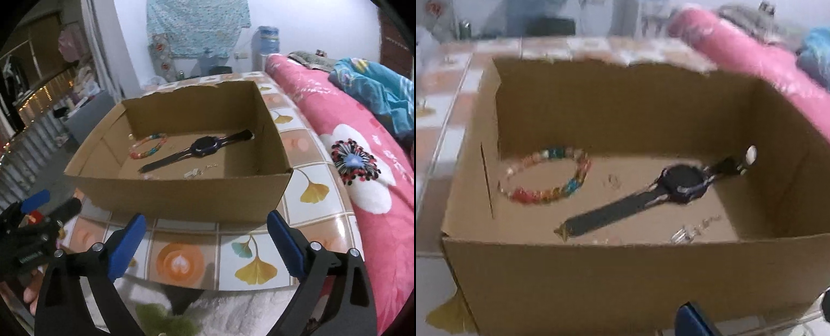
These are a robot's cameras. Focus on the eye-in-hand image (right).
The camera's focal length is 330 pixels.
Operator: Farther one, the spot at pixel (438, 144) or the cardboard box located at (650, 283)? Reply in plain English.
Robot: That would be the spot at pixel (438, 144).
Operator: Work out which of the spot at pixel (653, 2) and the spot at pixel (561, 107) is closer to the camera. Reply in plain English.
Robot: the spot at pixel (561, 107)
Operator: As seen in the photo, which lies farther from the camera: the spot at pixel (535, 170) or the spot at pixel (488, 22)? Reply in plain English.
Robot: I'd go with the spot at pixel (488, 22).
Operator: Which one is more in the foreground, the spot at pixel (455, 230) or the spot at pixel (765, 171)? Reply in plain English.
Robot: Closer: the spot at pixel (455, 230)
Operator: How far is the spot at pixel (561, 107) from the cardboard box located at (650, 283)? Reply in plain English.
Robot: It's about 215 millimeters.
